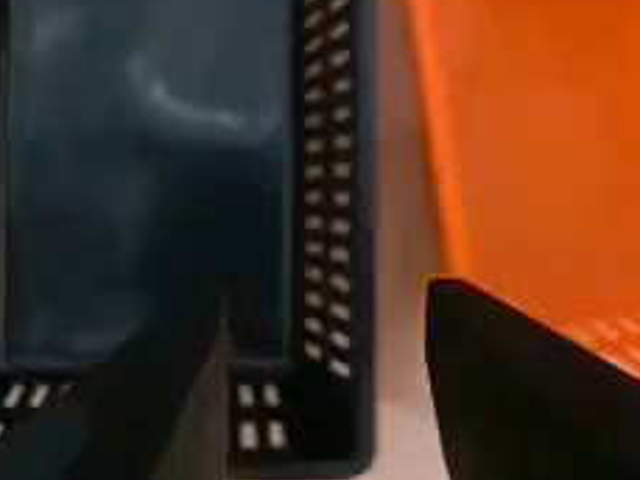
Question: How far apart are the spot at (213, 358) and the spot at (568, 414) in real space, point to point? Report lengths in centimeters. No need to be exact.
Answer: 3 centimeters

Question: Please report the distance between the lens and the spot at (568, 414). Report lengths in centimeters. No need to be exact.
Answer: 7 centimeters

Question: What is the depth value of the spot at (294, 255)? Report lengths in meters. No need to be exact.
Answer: 0.26 meters

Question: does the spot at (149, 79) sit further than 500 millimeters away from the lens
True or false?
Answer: False

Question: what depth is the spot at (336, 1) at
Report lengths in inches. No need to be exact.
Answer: 9 inches

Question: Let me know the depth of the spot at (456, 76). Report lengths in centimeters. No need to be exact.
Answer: 26 centimeters

